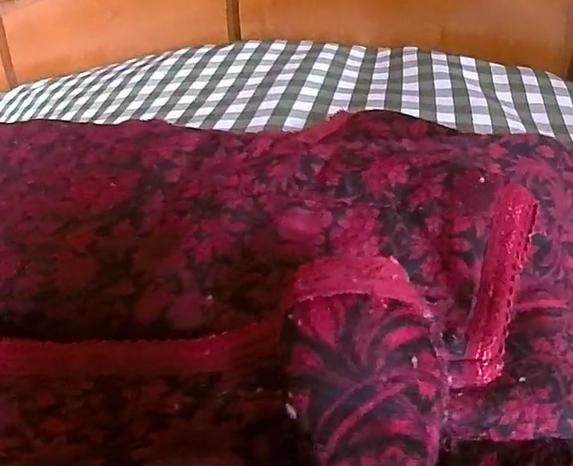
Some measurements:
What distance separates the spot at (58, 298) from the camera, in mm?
Roughly 169 mm.
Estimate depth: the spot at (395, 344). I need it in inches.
Its depth is about 3.8 in.
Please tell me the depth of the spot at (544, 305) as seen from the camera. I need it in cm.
Roughly 14.8 cm from the viewpoint.
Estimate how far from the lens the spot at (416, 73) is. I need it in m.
The depth is 0.439 m.
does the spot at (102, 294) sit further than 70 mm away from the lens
Yes
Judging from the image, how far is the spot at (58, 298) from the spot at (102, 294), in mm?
It comes to 20 mm.
